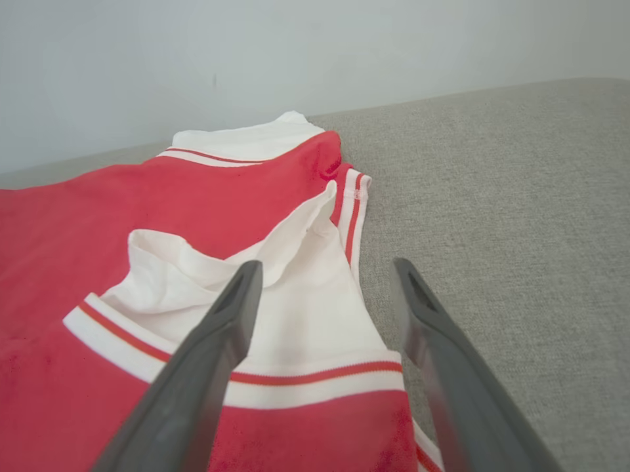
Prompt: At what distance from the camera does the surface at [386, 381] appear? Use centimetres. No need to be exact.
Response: Around 12cm

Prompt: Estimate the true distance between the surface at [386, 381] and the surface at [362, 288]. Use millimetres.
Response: Around 50mm

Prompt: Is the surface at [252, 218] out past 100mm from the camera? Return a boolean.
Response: True

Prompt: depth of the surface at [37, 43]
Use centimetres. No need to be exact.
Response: Around 44cm

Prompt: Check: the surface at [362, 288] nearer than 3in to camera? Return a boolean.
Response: False

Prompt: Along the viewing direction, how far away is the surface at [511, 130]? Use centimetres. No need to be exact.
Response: Around 24cm

